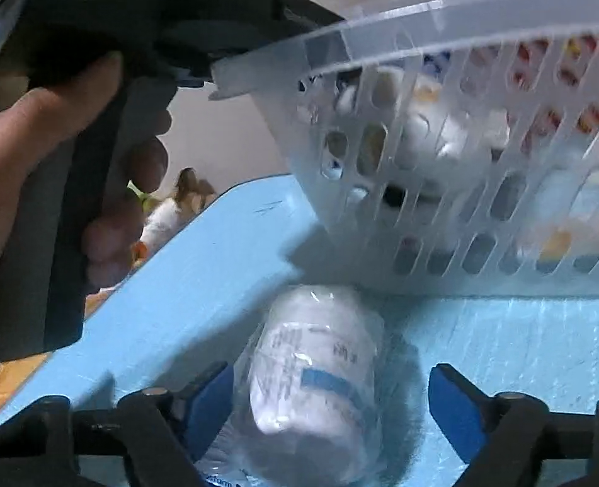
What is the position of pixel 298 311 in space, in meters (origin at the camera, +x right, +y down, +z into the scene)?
(0.000, 0.024, 0.163)

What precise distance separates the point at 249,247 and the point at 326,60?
192mm

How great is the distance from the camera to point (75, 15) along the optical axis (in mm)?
112

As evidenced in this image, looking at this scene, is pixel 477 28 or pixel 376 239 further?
pixel 376 239

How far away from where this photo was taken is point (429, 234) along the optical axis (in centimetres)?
19.2

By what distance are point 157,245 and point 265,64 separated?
884mm

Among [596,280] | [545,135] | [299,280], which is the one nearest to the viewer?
[545,135]

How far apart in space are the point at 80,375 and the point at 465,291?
224 millimetres

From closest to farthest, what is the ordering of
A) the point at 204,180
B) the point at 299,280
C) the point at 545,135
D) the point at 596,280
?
the point at 545,135 → the point at 596,280 → the point at 299,280 → the point at 204,180

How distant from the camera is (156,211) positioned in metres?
1.015

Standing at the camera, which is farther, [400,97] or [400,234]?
[400,234]

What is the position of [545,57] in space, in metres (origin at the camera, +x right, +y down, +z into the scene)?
(0.074, -0.058, 0.121)

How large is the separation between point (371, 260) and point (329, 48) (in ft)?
0.345

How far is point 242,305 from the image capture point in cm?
26.5

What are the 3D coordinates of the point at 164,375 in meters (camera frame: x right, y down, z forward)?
(-0.071, 0.067, 0.231)

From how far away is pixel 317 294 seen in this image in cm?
17.0

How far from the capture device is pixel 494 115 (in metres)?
0.144

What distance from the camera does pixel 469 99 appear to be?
5.65 inches

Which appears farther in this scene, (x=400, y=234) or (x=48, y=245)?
(x=400, y=234)

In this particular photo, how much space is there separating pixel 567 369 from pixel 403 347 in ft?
0.233

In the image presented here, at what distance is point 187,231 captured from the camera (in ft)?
1.287

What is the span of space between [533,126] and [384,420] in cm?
11.8

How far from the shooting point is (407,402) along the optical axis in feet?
0.548
